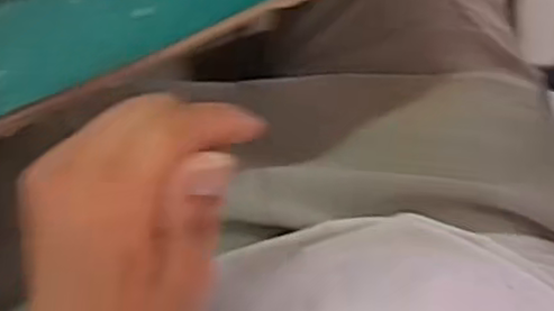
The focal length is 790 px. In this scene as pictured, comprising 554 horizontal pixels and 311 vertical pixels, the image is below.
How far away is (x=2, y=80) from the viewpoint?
0.427 m

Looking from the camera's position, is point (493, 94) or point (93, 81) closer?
point (93, 81)

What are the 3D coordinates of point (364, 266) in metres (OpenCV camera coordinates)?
(0.051, 0.064, 0.462)

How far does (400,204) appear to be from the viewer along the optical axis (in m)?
0.546

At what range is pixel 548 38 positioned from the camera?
4.073 ft

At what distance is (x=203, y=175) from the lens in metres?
0.328

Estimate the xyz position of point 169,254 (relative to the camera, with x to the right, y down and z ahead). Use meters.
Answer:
(-0.044, 0.041, 0.345)

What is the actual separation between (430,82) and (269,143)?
0.407ft

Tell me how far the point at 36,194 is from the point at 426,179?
0.893 ft

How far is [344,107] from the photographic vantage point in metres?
0.570

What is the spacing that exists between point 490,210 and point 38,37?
1.051 feet

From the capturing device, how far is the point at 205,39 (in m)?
0.422

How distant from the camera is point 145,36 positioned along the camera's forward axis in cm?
42.3

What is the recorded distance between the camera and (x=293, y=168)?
0.547m

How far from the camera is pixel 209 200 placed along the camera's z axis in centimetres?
33.2

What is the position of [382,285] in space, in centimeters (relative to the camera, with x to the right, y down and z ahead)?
(5.9, 7.2, 44.2)

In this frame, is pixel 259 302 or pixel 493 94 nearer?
pixel 259 302

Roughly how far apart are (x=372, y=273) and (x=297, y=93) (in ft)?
0.535

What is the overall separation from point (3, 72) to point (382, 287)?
0.230m

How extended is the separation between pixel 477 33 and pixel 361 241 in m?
0.190
